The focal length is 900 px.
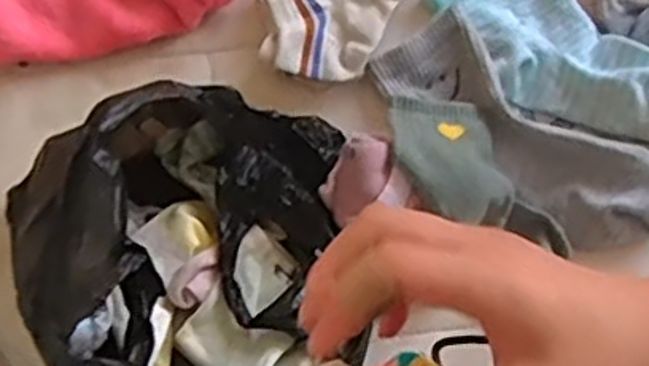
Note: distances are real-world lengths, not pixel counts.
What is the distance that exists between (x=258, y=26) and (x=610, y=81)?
0.25 metres

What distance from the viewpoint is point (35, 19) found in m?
0.63

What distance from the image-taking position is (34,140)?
62.6cm

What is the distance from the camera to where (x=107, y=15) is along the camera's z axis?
0.63 m

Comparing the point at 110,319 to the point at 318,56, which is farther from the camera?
the point at 318,56

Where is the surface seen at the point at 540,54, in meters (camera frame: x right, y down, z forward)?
(0.145, -0.086, 0.595)

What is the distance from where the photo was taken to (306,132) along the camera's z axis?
59.6 cm

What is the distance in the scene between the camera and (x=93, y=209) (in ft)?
1.56

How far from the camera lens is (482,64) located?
58.9cm

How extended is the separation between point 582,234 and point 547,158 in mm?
54

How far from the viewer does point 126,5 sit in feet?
2.05

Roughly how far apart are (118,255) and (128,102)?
0.08 meters

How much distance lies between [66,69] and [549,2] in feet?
1.09

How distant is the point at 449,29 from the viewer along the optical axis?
0.60 m

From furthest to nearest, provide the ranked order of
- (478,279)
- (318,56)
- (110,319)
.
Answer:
1. (318,56)
2. (110,319)
3. (478,279)

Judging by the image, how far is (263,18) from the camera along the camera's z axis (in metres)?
0.63

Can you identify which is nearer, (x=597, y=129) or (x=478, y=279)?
(x=478, y=279)

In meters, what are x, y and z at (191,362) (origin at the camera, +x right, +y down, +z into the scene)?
(-0.081, 0.112, 0.571)

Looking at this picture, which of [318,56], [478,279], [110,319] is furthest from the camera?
[318,56]

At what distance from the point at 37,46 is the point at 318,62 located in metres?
0.19

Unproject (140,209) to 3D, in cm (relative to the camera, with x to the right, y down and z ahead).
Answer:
(-11.7, 1.7, 60.0)

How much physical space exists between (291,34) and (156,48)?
100 mm
